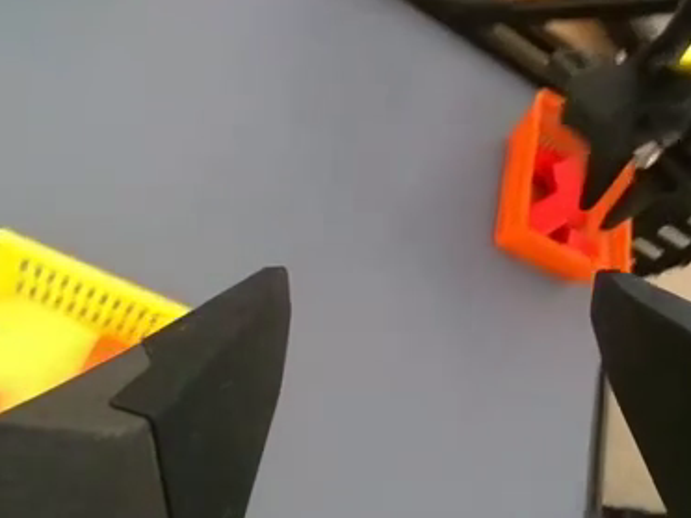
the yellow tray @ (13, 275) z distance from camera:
31.7 cm
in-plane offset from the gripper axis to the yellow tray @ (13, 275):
20.9 cm left, 9.2 cm down
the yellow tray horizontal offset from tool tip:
20.9 cm left
